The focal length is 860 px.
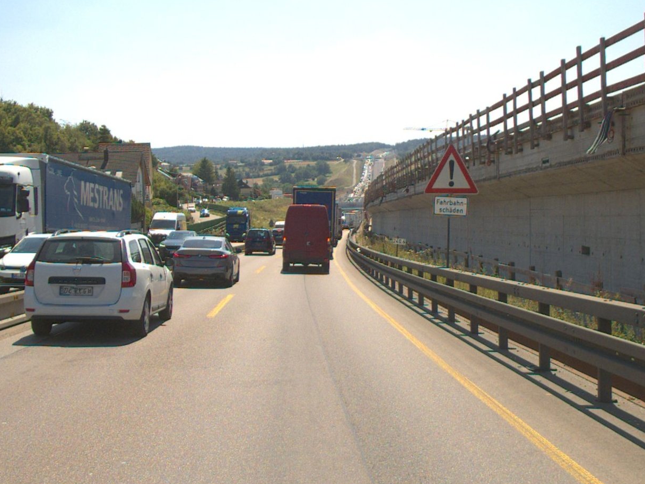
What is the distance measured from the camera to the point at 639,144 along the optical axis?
16.0 m

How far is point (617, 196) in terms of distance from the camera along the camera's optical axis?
65.4 feet

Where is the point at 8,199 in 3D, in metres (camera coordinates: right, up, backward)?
(-10.85, 1.38, -29.29)

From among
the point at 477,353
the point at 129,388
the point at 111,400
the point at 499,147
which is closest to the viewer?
the point at 111,400

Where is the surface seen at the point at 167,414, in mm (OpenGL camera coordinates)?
(-1342, -1419, -7380)

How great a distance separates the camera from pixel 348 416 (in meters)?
7.34

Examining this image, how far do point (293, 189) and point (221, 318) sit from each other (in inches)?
1402

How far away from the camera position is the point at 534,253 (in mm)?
26715

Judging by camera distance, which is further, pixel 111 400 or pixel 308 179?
pixel 308 179

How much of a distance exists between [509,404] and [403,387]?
1194mm

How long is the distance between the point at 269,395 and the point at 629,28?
36.2 feet

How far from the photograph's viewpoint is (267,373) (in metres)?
9.67

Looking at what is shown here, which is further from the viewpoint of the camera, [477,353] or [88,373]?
[477,353]

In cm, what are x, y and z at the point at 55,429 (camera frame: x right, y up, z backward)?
(-211, -141, -674)

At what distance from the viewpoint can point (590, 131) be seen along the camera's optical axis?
61.1 feet

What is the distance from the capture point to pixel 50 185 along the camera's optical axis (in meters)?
30.2

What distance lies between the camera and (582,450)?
6455 mm

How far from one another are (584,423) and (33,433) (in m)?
4.55

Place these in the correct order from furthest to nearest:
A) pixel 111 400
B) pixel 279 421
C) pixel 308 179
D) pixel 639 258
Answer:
pixel 308 179, pixel 639 258, pixel 111 400, pixel 279 421

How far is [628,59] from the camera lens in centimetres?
1611

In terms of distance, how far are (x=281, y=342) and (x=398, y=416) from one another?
208 inches

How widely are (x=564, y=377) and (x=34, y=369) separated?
6.04m

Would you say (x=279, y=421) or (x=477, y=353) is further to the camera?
(x=477, y=353)
